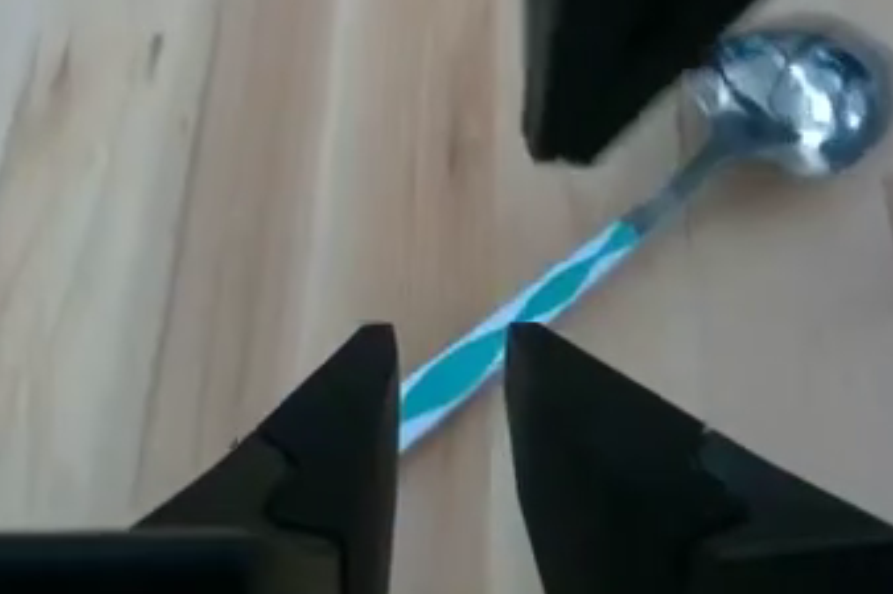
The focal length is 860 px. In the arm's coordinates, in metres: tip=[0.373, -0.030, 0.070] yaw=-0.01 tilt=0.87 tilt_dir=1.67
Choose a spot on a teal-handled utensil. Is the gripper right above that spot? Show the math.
Teal-handled utensil: at (796, 88)
Where the gripper would land: (470, 488)
Gap right in the picture ≈ 0.078 m
Gap up in the picture ≈ 0.081 m
Picture right, in the arm's axes = (cos(yaw), sin(yaw)) = (cos(-0.01), sin(-0.01)) = (1.000, -0.010)
Picture up, in the arm's axes = (-sin(yaw), cos(yaw)) = (0.010, 1.000)
Move = gap right × picture right + gap up × picture up = 0.078 × (1.000, -0.010) + 0.081 × (0.010, 1.000) = (0.079, 0.080) m
Target = tip + move = (0.373, -0.030) + (0.079, 0.080) = (0.452, 0.050) m
Length of the move = √(0.079² + 0.080²) = 0.112 m
Lined up (within 0.02 m)? 0.112 ≥ 0.02, so no
